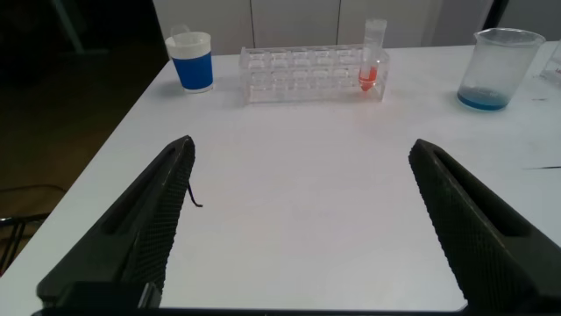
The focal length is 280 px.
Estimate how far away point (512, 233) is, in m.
0.08
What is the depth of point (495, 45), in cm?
38.8
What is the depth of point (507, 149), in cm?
37.2
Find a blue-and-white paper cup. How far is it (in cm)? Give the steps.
Location: (188, 45)
Opposite edges: (187, 32), (191, 92)
Span in pixels = sqrt((191 - 187)^2 + (92 - 32)^2) = 60 px
Real span: about 11.0 cm
Distance from the camera = focal length * real span / span in pixels = 280 * 11.0 / 60 = 51.3 cm
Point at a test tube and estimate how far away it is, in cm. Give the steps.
Location: (374, 25)
Opposite edges: (367, 89), (376, 19)
Span in pixels = sqrt((376 - 367)^2 + (89 - 19)^2) = 71 px
Real span: about 10.5 cm
Distance from the camera = focal length * real span / span in pixels = 280 * 10.5 / 71 = 41.4 cm
